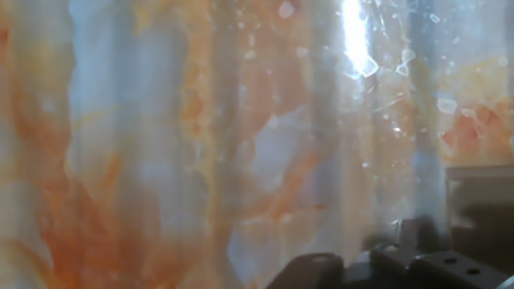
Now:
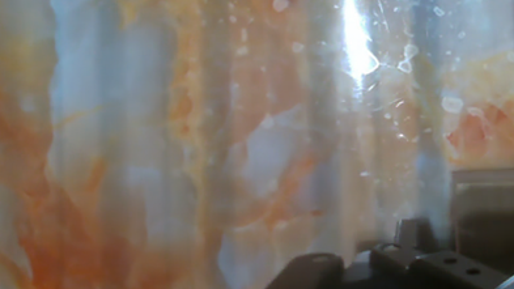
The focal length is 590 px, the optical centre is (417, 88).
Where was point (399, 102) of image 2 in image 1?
[397, 103]
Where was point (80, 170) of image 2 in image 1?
[98, 167]
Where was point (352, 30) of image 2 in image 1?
[353, 36]
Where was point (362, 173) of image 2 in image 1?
[363, 169]
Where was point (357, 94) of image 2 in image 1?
[358, 96]
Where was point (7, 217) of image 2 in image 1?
[28, 211]
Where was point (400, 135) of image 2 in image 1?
[398, 134]
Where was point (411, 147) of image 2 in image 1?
[408, 145]
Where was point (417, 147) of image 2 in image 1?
[414, 145]
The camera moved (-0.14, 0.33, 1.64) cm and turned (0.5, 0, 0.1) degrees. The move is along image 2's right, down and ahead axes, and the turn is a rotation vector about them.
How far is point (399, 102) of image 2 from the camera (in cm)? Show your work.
In image 1: (397, 103)
Lens distortion: small
With the camera's turn undone = (397, 103) rotated by (-0.5, 0, -0.1) degrees = (397, 108)
Parallax in y = 108 - 102 = 6 px, too small to triangulate
Depth by eye ~ 25.4 cm
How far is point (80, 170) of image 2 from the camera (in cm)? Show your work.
In image 1: (98, 167)
Lens distortion: small
With the camera's turn undone = (98, 167) rotated by (-0.5, 0, -0.1) degrees = (98, 173)
Parallax in x = 98 - 80 = 18 px
Pixels from centre = 98 - 417 = -319 px
Depth = (focal length * move right - pixels from centre * move ahead) / parallax = (590 * (-0.14) - (-319) * 1.64) / 18 = (-82.6 - (-523.16)) / 18 = 440.56 / 18 = 24.5 cm
